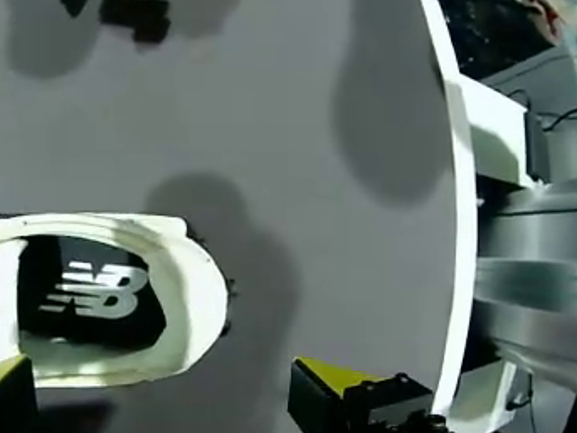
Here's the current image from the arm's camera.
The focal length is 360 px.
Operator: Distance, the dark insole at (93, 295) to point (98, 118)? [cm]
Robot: 12.2cm.
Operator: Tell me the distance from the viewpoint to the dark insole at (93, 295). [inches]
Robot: 6.5in.
